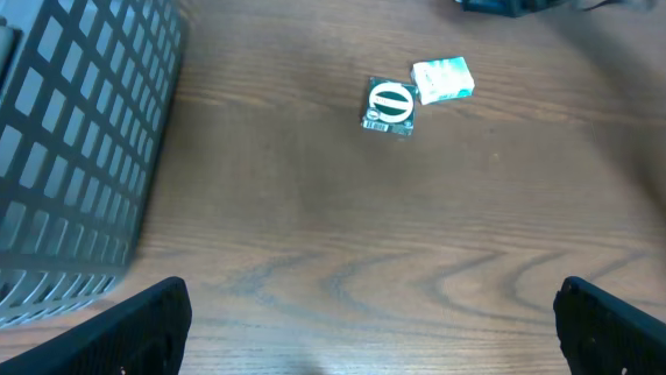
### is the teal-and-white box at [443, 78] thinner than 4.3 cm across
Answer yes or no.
No

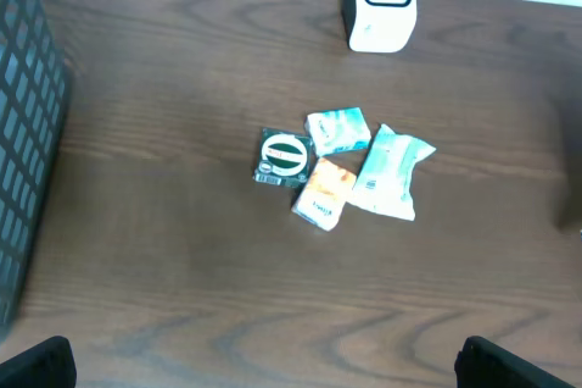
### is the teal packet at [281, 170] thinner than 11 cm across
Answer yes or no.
Yes

